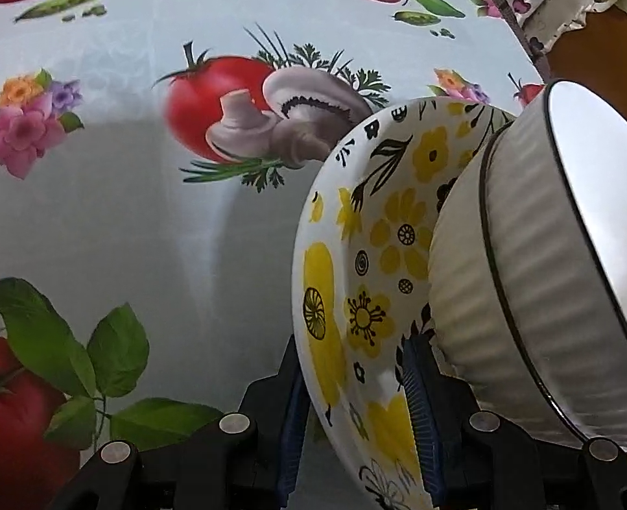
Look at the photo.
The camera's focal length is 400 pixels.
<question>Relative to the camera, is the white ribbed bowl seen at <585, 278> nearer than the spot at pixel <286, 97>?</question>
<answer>Yes</answer>
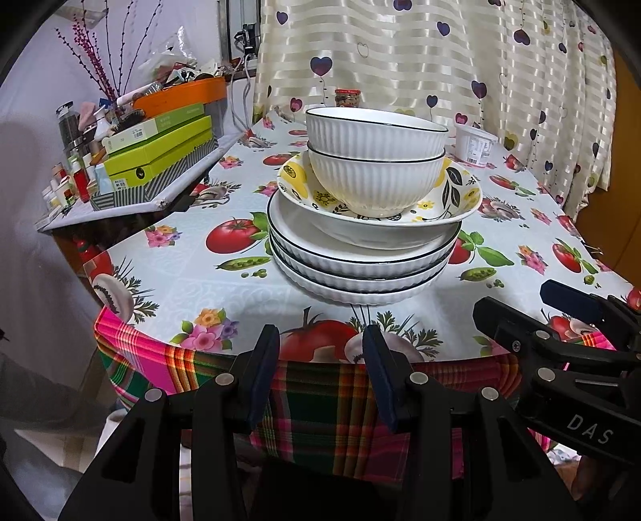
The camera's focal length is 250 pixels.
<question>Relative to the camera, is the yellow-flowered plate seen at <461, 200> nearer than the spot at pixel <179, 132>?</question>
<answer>Yes</answer>
